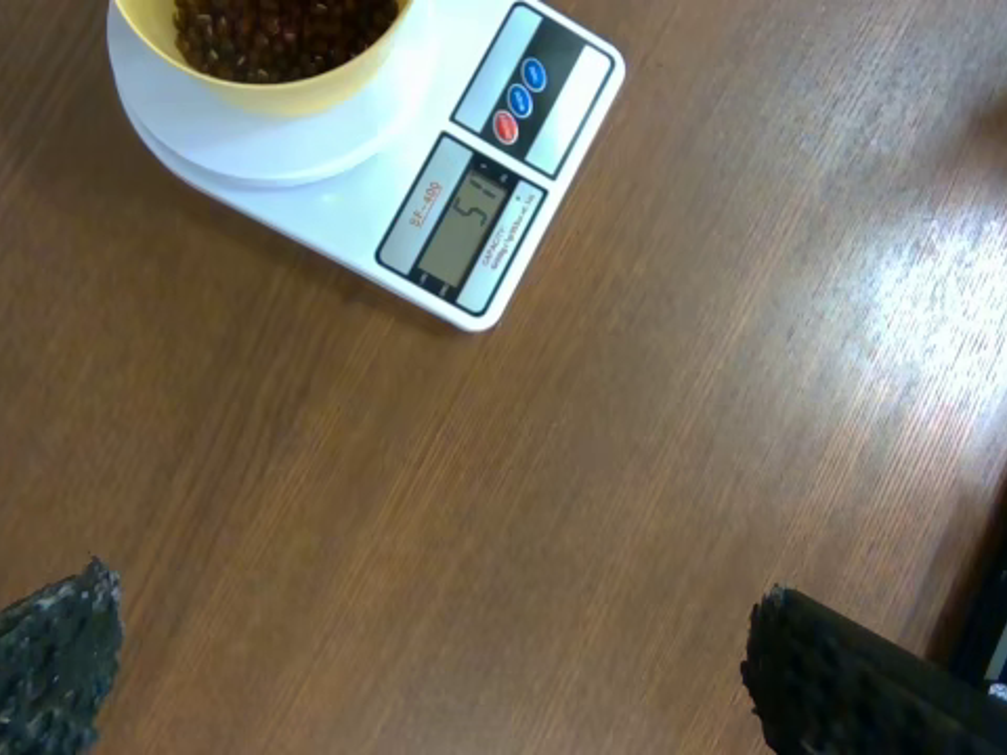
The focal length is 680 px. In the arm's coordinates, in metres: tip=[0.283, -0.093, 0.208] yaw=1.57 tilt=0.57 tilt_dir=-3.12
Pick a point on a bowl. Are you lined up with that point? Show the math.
Bowl: at (292, 97)
Going straight down, the gripper lands at: (448, 506)
Offset right in the image: about -0.059 m
Offset up in the image: about 0.155 m
Image right, in the arm's axes = (cos(yaw), sin(yaw)) = (cos(1.57), sin(1.57)) = (0.001, 1.000)
Image up, in the arm's axes = (-sin(yaw), cos(yaw)) = (-1.000, 0.001)
Move = offset right * image right + offset up * image up = -0.059 * (0.001, 1.000) + 0.155 * (-1.000, 0.001) = (-0.155, -0.059) m
New position = tip + move = (0.283, -0.093) + (-0.155, -0.059) = (0.128, -0.152) m
Length of the move = sqrt((-0.155)^2 + (-0.059)^2) = 0.166 m
Lined up (within 0.02 m)? 0.166 >= 0.02, so no
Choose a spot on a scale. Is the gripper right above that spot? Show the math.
Scale: at (414, 181)
Going straight down, the gripper lands at: (448, 506)
Offset right in the image: about -0.016 m
Offset up in the image: about 0.145 m
Image right, in the arm's axes = (cos(yaw), sin(yaw)) = (cos(1.57), sin(1.57)) = (0.001, 1.000)
Image up, in the arm's axes = (-sin(yaw), cos(yaw)) = (-1.000, 0.001)
Move = offset right * image right + offset up * image up = -0.016 * (0.001, 1.000) + 0.145 * (-1.000, 0.001) = (-0.145, -0.016) m
New position = tip + move = (0.283, -0.093) + (-0.145, -0.016) = (0.138, -0.109) m
Length of the move = sqrt((-0.145)^2 + (-0.016)^2) = 0.146 m
Lined up (within 0.02 m)? 0.146 >= 0.02, so no
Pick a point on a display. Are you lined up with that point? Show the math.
Display: at (479, 198)
Going straight down, the gripper lands at: (448, 506)
Offset right in the image: about 0.013 m
Offset up in the image: about 0.139 m
Image right, in the arm's axes = (cos(yaw), sin(yaw)) = (cos(1.57), sin(1.57)) = (0.001, 1.000)
Image up, in the arm's axes = (-sin(yaw), cos(yaw)) = (-1.000, 0.001)
Move = offset right * image right + offset up * image up = 0.013 * (0.001, 1.000) + 0.139 * (-1.000, 0.001) = (-0.139, 0.013) m
New position = tip + move = (0.283, -0.093) + (-0.139, 0.013) = (0.144, -0.080) m
Length of the move = sqrt((-0.139)^2 + 0.013^2) = 0.140 m
Lined up (within 0.02 m)? 0.140 >= 0.02, so no
